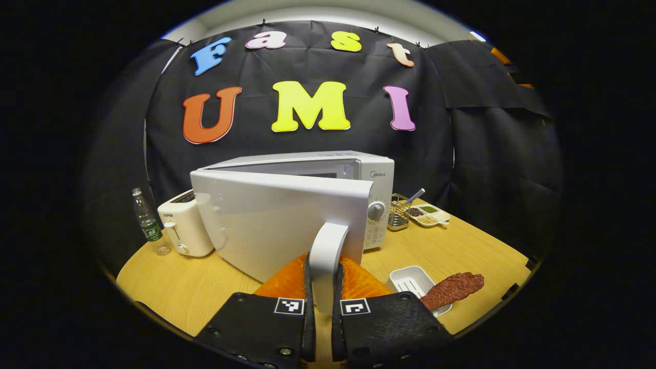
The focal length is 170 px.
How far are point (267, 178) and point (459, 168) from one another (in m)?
0.99

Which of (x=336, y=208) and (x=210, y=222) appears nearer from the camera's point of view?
(x=336, y=208)

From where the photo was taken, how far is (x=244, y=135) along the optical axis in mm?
593

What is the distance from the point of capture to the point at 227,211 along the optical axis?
18.3 centimetres

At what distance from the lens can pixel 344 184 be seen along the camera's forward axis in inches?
4.89

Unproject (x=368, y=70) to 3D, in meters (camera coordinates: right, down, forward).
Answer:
(0.221, -0.695, 0.640)

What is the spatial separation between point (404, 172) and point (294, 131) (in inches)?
22.78

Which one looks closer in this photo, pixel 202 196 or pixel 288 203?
pixel 288 203

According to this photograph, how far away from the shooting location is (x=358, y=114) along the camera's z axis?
69.1 cm

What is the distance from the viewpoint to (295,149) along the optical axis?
67.3 centimetres

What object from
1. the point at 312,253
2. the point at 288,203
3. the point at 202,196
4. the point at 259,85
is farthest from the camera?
the point at 259,85

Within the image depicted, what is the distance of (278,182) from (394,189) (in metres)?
0.75

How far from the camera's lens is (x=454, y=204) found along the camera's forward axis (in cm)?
78.1

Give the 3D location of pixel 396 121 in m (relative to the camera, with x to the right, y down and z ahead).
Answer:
(0.352, -0.374, 0.711)

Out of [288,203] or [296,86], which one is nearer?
[288,203]

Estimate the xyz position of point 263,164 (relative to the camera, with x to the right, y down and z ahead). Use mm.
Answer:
(-115, -45, 279)

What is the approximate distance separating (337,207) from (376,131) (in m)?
0.71

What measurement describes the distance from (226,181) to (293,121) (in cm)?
56.8

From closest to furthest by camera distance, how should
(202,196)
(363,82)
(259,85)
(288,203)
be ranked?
(288,203), (202,196), (259,85), (363,82)

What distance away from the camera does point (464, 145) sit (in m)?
0.65

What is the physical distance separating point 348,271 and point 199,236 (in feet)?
1.24

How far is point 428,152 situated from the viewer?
75.5cm

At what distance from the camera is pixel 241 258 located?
8.75 inches
